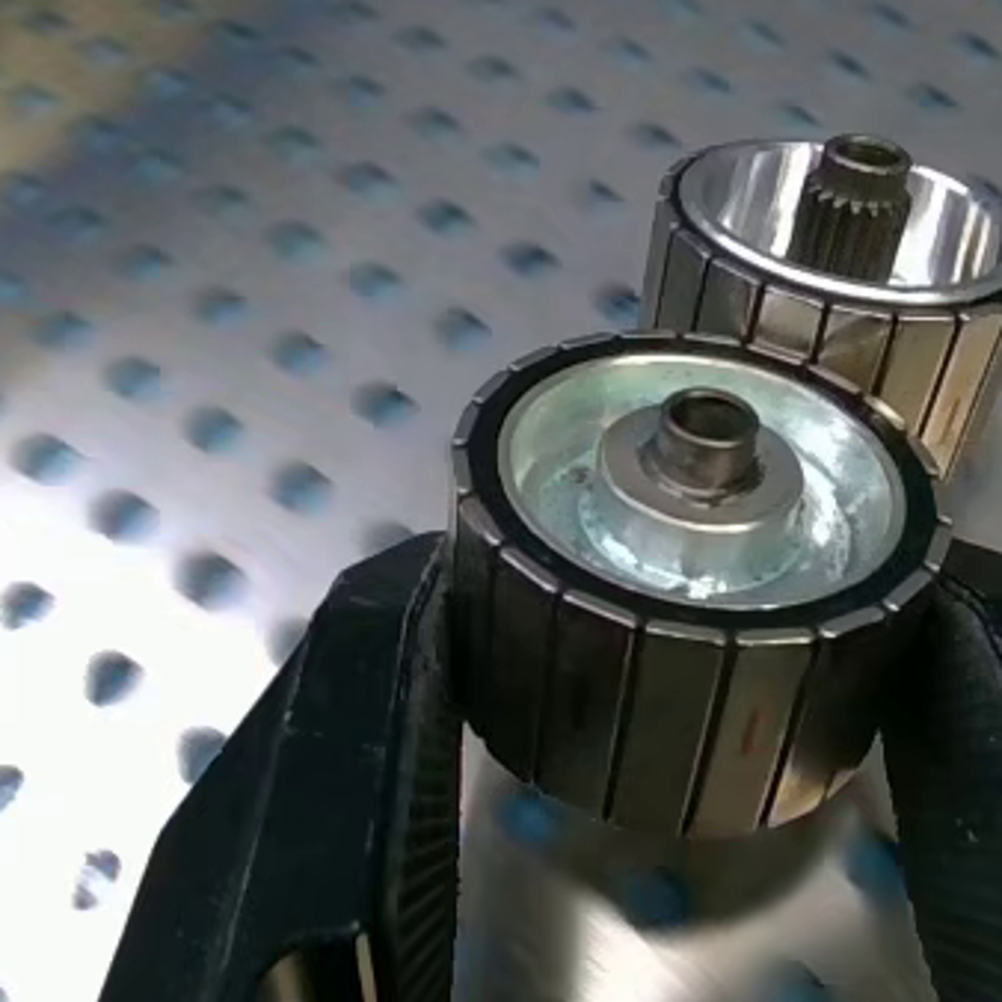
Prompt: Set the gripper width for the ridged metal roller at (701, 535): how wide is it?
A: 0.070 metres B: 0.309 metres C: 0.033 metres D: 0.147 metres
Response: C

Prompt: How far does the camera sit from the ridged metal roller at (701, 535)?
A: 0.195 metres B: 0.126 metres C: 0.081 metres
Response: C

